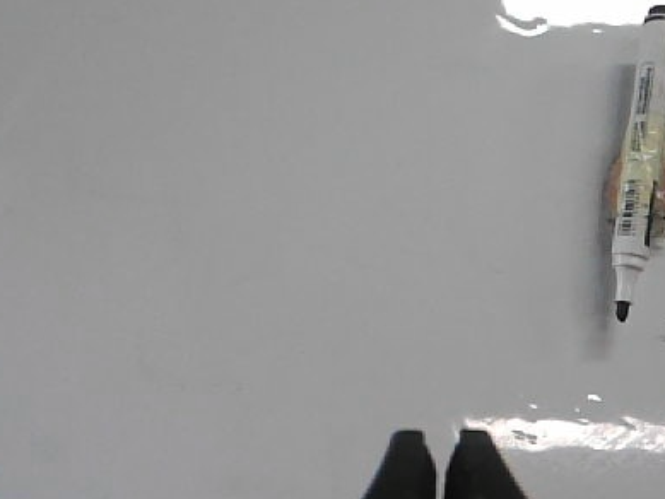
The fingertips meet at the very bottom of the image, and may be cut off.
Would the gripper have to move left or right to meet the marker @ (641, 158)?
Going by the photo, right.
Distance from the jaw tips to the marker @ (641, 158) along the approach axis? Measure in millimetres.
About 231 mm along the axis.
